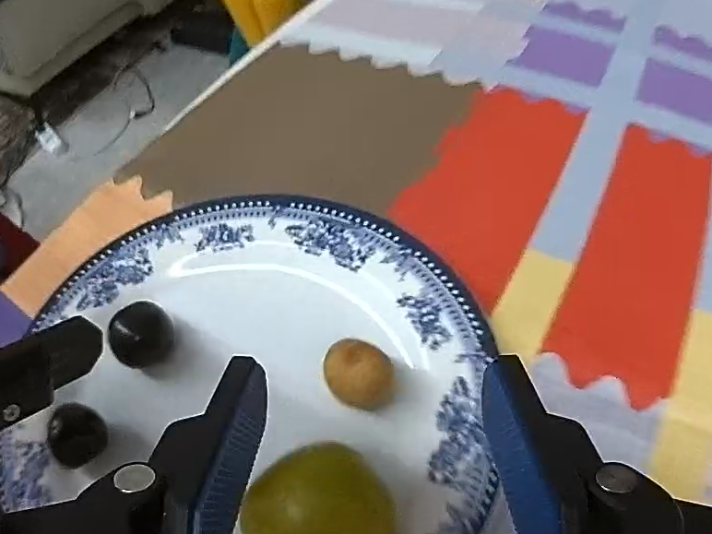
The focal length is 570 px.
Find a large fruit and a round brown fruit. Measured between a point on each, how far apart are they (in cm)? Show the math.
Large fruit: at (316, 516), depth ≈ 14.6 cm
Round brown fruit: at (357, 371), depth ≈ 20.2 cm
Difference across the image ≈ 3.1 cm
Depth difference = 20.2 − 14.6 = 5.6 cm
Straight-line distance = √(difference across the image² + depth difference²) = √(3.1² + 5.6²) = 6.4 cm
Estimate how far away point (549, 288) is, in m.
0.250
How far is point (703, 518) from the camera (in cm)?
6.9
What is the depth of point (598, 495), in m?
0.074
